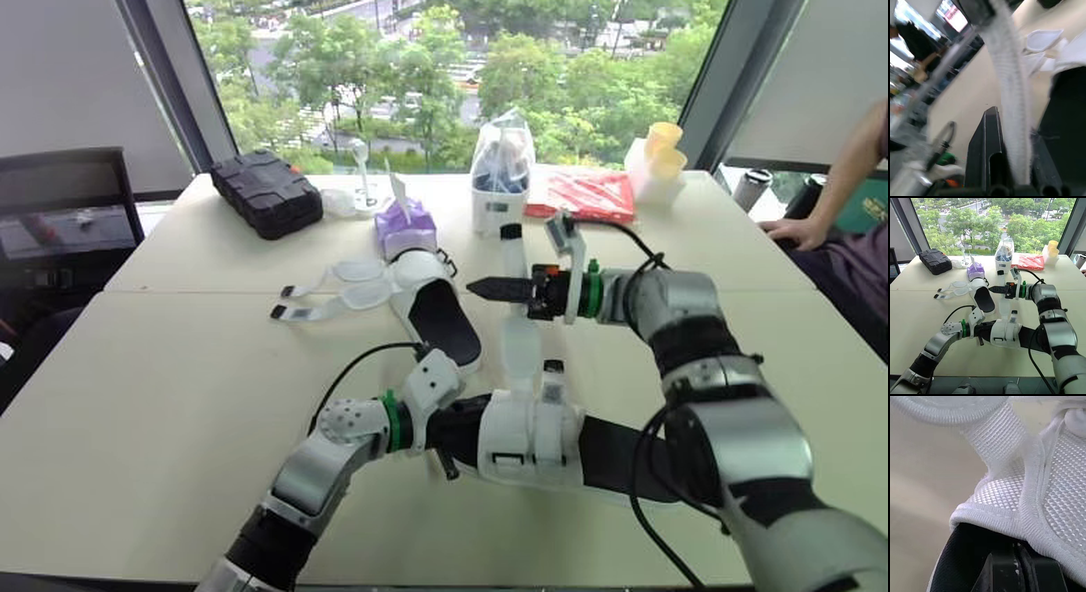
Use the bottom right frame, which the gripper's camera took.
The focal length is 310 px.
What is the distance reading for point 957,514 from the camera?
3.77 inches

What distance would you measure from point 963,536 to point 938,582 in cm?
1.6

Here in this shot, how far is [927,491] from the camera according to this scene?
0.546 ft

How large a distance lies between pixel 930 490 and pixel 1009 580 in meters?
0.108

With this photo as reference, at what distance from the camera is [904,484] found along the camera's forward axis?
169mm

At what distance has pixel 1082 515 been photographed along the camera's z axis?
84mm

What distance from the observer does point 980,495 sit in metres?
0.099

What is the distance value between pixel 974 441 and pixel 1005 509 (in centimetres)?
2.3

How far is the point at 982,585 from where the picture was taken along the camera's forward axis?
0.220 feet

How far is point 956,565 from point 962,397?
0.047 metres

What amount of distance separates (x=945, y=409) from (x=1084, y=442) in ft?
0.143

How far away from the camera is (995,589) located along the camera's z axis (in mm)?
64

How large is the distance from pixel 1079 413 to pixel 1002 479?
0.031 meters

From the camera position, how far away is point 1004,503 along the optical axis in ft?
0.303

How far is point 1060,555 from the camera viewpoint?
0.249 ft

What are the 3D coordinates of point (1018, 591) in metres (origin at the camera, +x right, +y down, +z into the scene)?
(0.006, 0.020, 0.064)

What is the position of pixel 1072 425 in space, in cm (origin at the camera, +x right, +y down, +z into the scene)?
(2.6, -2.0, 9.8)

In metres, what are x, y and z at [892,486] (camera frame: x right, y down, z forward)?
(-0.050, -0.004, 0.167)
